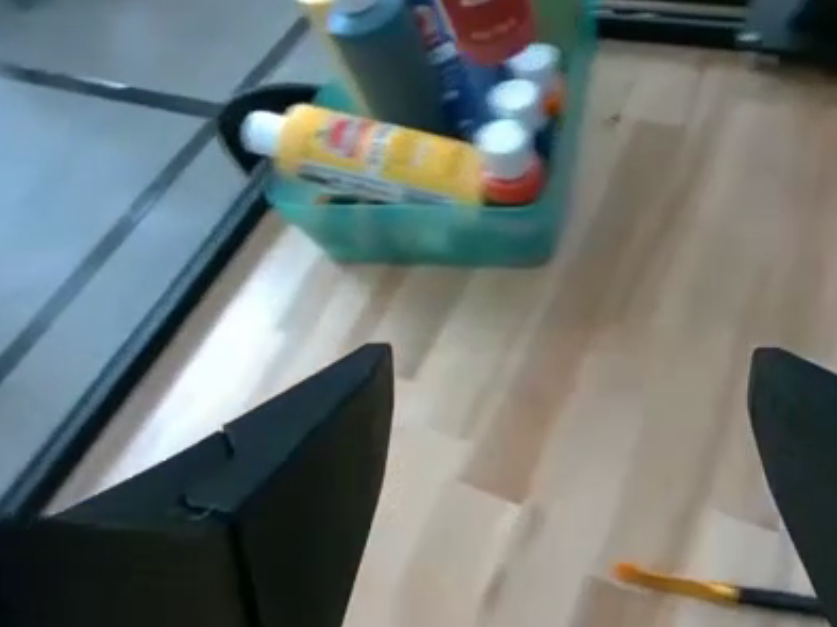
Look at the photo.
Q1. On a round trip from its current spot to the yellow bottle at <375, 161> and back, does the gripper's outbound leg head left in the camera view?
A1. yes

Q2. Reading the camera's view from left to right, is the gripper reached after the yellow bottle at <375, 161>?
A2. yes

